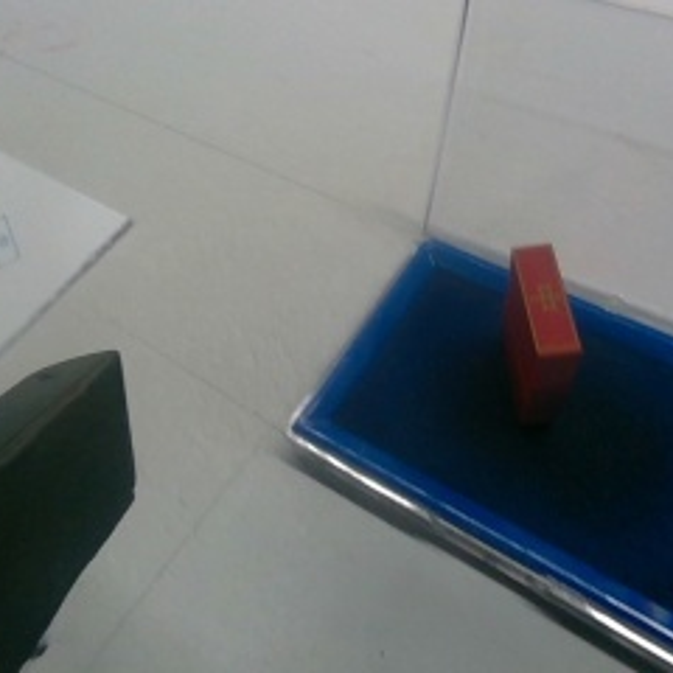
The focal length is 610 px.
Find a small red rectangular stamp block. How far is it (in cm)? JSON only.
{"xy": [539, 332], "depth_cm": 14.3}
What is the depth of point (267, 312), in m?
0.225
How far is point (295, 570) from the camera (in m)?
0.177
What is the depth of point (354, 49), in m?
0.302
